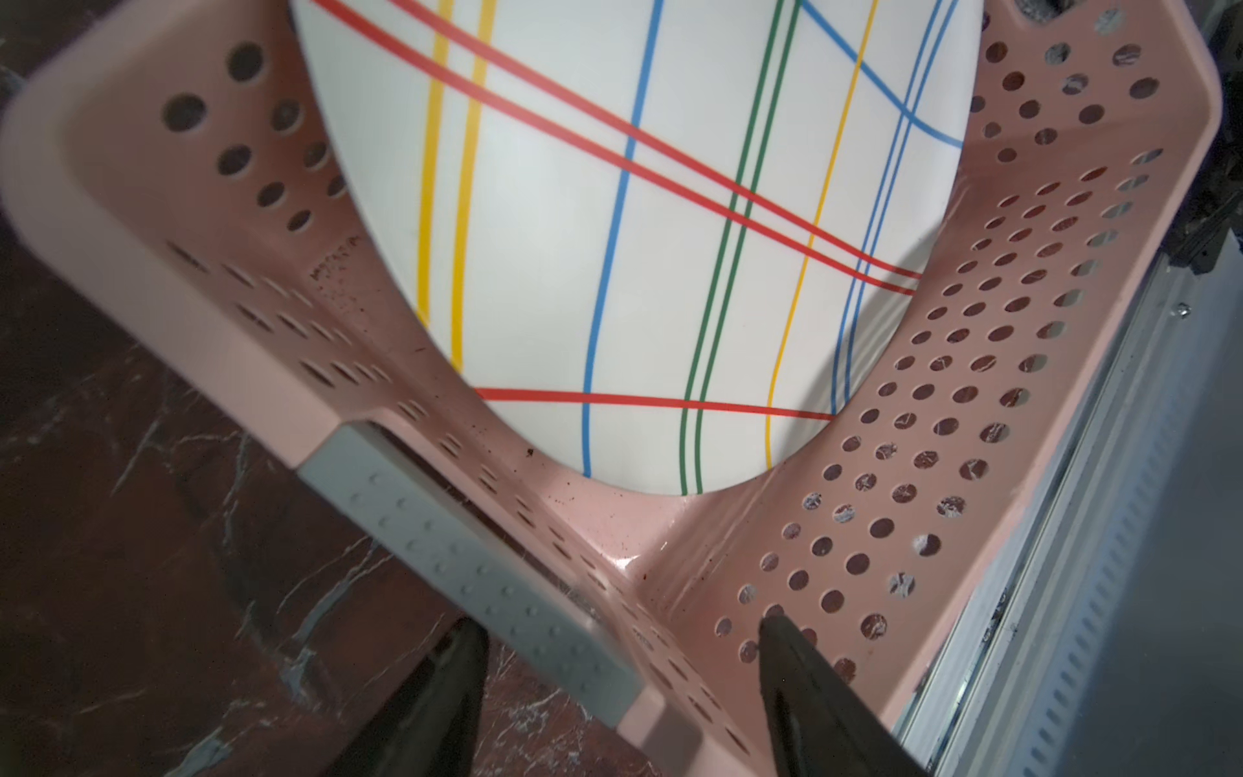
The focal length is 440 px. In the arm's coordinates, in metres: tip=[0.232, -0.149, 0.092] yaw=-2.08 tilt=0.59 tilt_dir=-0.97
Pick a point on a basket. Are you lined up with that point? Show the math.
Basket: pixel (975, 338)
Going straight down, the gripper lands at: (620, 633)
Gap right in the image ≈ 0.158 m
Gap up in the image ≈ 0.072 m
Image right, in the arm's axes = (cos(yaw), sin(yaw)) = (cos(-2.08), sin(-2.08)) = (-0.487, -0.873)
Image up, in the arm's axes = (-sin(yaw), cos(yaw)) = (0.873, -0.487)
Move = gap right × image right + gap up × image up = 0.158 × (-0.487, -0.873) + 0.072 × (0.873, -0.487) = (-0.014, -0.173) m
Target = tip + move = (0.232, -0.149) + (-0.014, -0.173) = (0.218, -0.322) m
Length of the move = √((-0.014)² + (-0.173)²) = 0.174 m
Lined up (within 0.02 m)? 0.174 ≥ 0.02, so no
